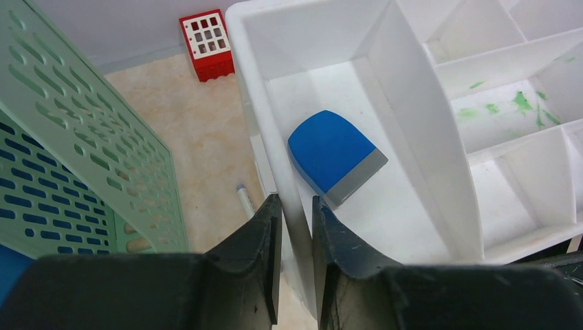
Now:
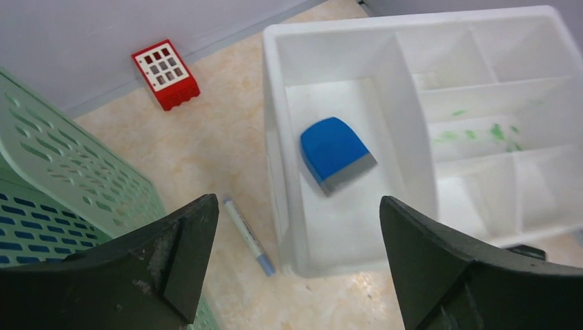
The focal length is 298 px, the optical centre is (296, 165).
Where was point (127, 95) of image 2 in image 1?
[167, 59]
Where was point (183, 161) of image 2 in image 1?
[207, 137]
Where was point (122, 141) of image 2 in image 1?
[151, 104]
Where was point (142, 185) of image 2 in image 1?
[158, 152]
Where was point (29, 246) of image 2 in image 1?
[25, 187]
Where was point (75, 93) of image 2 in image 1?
[118, 47]
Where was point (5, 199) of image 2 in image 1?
[13, 133]
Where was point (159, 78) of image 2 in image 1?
[201, 46]
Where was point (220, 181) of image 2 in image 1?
[239, 164]
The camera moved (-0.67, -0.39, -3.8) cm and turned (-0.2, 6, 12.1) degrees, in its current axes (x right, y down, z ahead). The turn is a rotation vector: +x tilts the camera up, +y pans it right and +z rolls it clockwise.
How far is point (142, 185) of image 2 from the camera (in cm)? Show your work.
Same point in image 1: (158, 152)
Lens distortion: small
Without the rotation = (158, 152) rotated by (0.2, -6, -12.1) degrees = (118, 184)
Parallax in x = 118 - 142 = -24 px
Pixels from centre = 118 - 296 = -178 px
Depth = (focal length * move right - pixels from centre * move ahead) / parallax = (298 * (-0.67) - (-178) * (-3.8)) / (-24) = (-199.66 - 676.4) / (-24) = -876.06 / (-24) = 36.5 cm
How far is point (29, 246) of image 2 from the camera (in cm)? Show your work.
Same point in image 1: (25, 187)
Lens distortion: small
Without the rotation = (25, 187) rotated by (0.2, -6, -12.1) degrees = (-26, 254)
Parallax in x = -26 - 29 = -55 px
Pixels from centre = -26 - 296 = -322 px
Depth = (focal length * move right - pixels from centre * move ahead) / parallax = (298 * (-0.67) - (-322) * (-3.8)) / (-55) = (-199.66 - 1223.6) / (-55) = -1423.26 / (-55) = 25.9 cm
